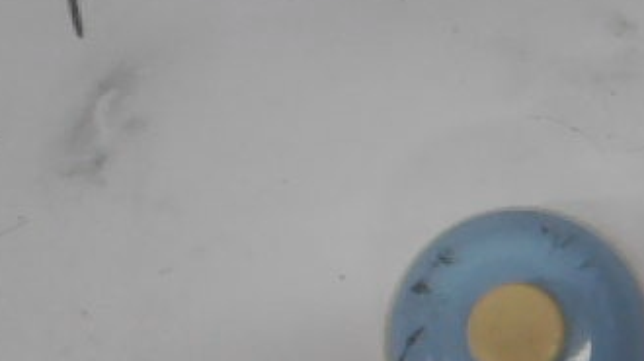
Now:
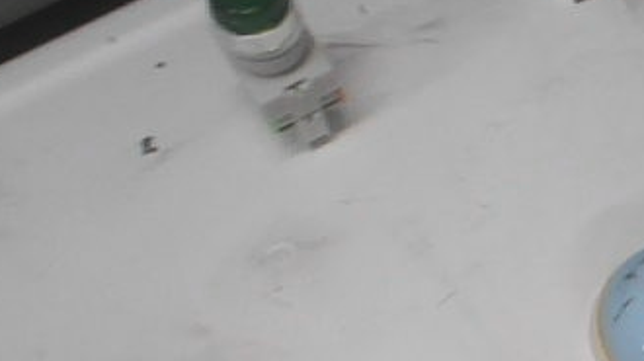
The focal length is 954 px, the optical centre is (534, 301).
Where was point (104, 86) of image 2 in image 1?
out of view
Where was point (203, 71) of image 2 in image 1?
out of view
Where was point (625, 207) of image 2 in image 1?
out of view
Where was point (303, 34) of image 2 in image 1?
out of view
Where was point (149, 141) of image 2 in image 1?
out of view
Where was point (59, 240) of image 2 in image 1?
out of view
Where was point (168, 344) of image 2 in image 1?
[576, 31]
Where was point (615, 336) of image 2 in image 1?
out of view
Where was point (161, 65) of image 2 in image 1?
out of view
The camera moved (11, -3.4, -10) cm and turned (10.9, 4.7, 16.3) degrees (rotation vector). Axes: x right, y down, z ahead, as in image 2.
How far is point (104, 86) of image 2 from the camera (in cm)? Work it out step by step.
In image 1: out of view, so can't triangulate
Depth ≈ 37.4 cm
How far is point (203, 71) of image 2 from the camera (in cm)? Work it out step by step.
In image 1: out of view, so can't triangulate
Depth ≈ 37.8 cm
